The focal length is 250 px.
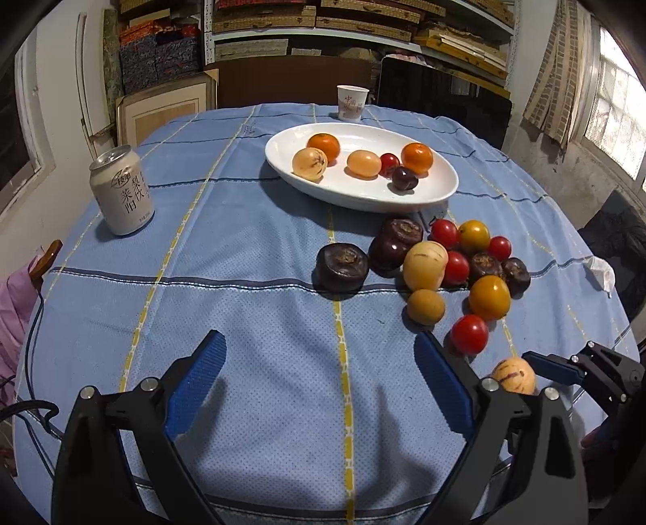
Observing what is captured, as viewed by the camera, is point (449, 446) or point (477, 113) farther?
point (477, 113)

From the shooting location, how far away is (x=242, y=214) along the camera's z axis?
24.8cm

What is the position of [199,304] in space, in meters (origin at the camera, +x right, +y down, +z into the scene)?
(-0.092, 0.030, 0.175)

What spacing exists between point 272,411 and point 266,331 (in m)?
0.06

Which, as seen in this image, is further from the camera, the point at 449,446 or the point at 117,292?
the point at 117,292

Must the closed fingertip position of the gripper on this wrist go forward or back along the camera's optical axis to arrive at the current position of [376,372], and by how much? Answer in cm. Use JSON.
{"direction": "forward", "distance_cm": 2.0}

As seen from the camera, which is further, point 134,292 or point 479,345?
point 134,292

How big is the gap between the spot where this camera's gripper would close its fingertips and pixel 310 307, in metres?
0.05

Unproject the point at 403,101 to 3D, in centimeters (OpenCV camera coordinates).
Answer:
(46.3, -90.6, 109.2)

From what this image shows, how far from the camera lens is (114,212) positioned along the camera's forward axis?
19.2cm

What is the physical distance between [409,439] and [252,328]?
129 millimetres

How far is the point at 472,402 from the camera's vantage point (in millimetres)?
60

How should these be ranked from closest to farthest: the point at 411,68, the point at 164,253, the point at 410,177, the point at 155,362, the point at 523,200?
the point at 155,362
the point at 164,253
the point at 410,177
the point at 523,200
the point at 411,68

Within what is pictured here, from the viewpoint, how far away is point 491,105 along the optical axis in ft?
3.48

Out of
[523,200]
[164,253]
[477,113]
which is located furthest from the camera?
[477,113]

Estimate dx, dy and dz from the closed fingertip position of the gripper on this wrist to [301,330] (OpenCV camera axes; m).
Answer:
(-0.012, 0.010, 0.036)

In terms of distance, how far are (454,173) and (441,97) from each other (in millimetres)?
1263

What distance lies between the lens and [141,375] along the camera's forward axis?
0.13 meters

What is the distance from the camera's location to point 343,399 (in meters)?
0.14

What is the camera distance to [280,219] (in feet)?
0.81

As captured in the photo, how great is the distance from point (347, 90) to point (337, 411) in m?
0.56

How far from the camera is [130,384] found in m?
0.12

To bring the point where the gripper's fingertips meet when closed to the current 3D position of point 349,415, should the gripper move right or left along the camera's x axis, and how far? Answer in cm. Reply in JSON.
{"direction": "right", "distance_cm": 1.9}

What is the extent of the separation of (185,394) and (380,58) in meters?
1.61

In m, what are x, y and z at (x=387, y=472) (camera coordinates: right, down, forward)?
(0.040, 0.120, 0.103)

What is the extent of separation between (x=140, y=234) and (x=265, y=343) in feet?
0.64

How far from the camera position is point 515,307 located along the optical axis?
189mm
